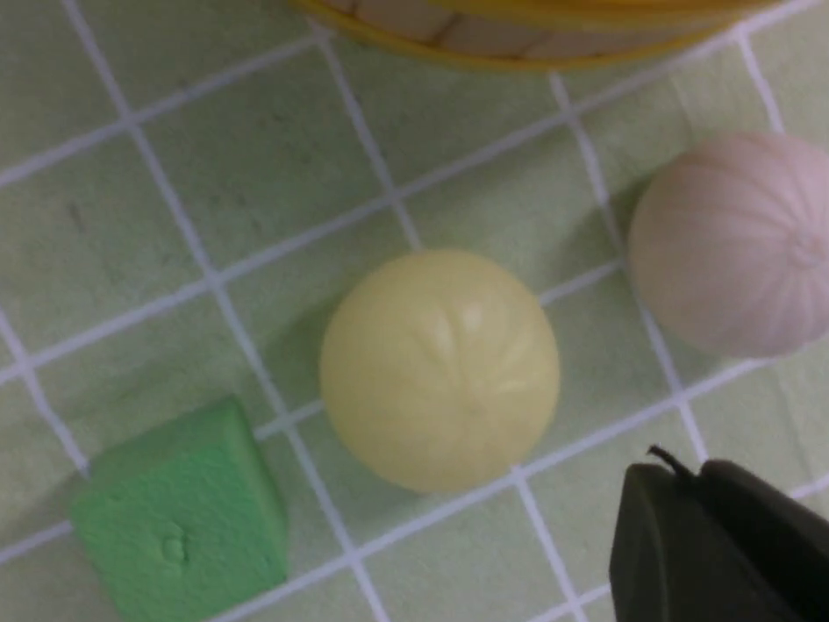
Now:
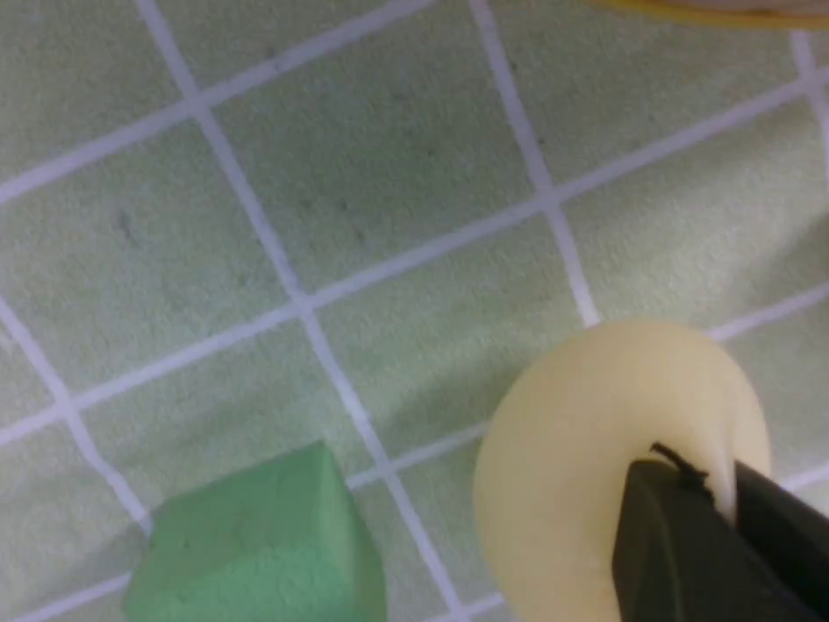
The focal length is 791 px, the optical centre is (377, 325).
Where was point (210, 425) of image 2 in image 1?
[140, 377]
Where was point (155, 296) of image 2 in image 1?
[97, 272]
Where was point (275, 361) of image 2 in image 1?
[192, 323]
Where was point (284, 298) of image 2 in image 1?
[199, 274]
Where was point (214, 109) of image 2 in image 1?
[142, 125]
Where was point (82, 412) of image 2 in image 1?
[37, 369]
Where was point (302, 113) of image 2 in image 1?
[210, 133]
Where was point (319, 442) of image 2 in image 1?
[230, 397]
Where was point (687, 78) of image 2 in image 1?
[483, 110]
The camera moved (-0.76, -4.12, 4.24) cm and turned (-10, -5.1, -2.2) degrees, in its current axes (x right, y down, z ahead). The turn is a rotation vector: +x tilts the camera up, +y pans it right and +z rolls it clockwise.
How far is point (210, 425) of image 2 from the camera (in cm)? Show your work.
Same point in image 1: (140, 377)
Lens distortion: small
Corrected for the turn = (140, 377) rotated by (10, 5.1, 2.2) degrees = (215, 231)
Disparity in y = 231 − 425 = -194 px
Pixels from centre = 231 − 325 = -94 px
Depth = (focal length × move down − pixels from centre × move ahead) ÷ disparity = (791 × (-4.12) − (-94) × 4.24) ÷ (-194) = (-3258.92 − (-398.56)) ÷ (-194) = -2860.36 ÷ (-194) = 14.7 cm
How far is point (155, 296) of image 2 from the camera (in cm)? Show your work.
Same point in image 1: (97, 272)
Lens distortion: small
Corrected for the turn = (97, 272) rotated by (10, 5.1, 2.2) degrees = (172, 124)
Disparity in y = 124 − 296 = -172 px
Pixels from centre = 124 − 325 = -201 px
Depth = (focal length × move down − pixels from centre × move ahead) ÷ disparity = (791 × (-4.12) − (-201) × 4.24) ÷ (-172) = (-3258.92 − (-852.24)) ÷ (-172) = -2406.68 ÷ (-172) = 14.0 cm
